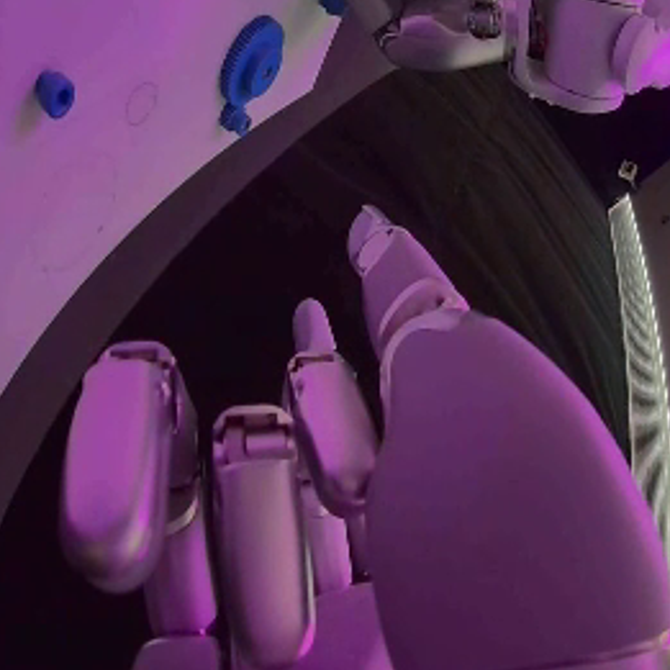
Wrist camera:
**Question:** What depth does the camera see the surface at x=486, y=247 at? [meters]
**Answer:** It's 1.041 meters away.

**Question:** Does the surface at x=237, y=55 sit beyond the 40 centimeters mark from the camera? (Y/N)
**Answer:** N

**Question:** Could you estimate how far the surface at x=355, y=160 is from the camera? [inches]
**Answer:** The surface at x=355, y=160 sits about 34.9 inches away.

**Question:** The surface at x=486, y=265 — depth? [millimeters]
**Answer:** 1002 millimeters or so.

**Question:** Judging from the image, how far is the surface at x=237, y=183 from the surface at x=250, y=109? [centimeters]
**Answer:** 10.3 centimeters or so.

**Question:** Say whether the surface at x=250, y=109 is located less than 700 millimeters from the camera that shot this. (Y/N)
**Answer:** Y

